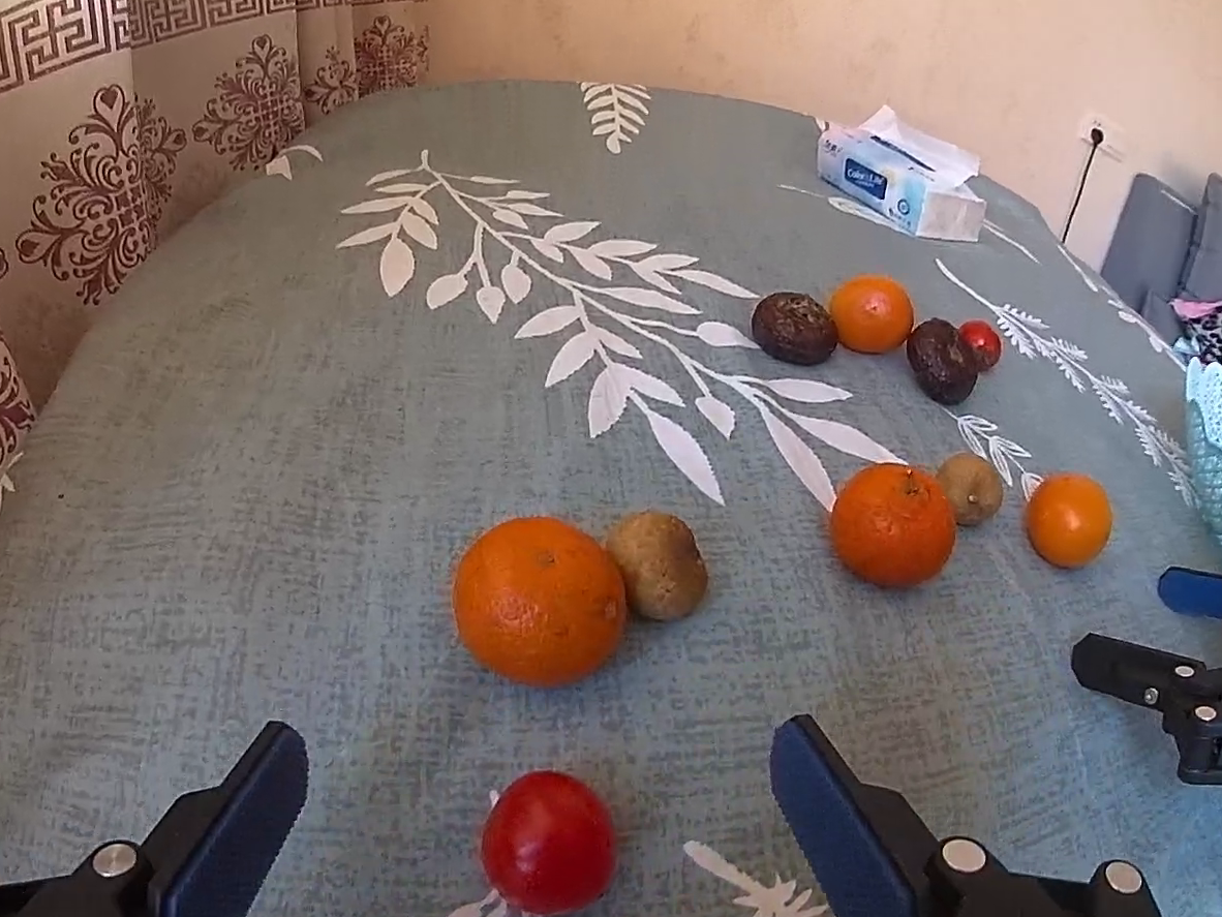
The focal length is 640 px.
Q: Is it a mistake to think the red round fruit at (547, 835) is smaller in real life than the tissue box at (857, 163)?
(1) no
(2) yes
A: (1)
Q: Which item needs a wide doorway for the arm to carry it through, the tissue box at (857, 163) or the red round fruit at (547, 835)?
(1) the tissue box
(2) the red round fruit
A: (1)
